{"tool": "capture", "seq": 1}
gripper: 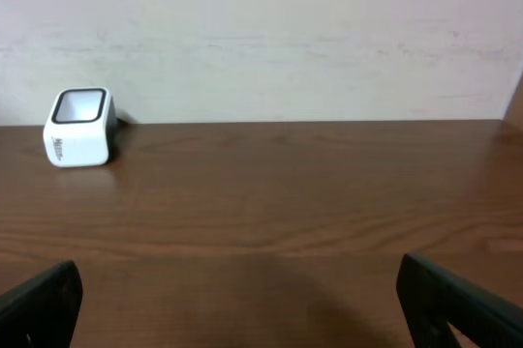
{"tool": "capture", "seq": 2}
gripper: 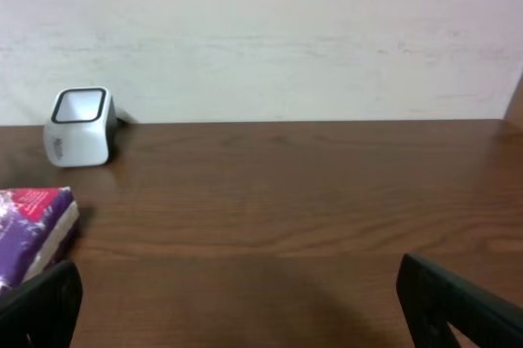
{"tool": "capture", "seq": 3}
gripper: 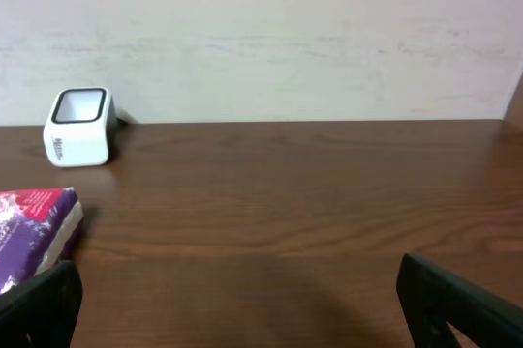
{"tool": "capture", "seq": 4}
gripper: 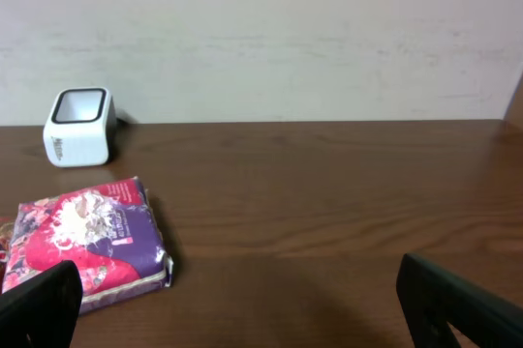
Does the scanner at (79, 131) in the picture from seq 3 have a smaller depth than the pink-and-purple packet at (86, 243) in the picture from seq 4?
No.
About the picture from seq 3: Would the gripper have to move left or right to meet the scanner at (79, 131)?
Left.
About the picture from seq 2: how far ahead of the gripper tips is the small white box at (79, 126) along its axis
36.3 cm.
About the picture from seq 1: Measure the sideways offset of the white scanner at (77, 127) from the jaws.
Left: 22.5 cm.
